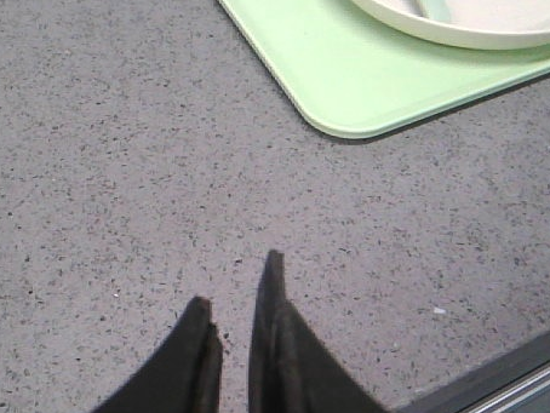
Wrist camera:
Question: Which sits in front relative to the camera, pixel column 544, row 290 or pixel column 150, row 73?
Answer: pixel column 544, row 290

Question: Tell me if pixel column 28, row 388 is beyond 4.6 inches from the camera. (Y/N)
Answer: Y

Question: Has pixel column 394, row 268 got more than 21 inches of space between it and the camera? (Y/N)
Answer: N

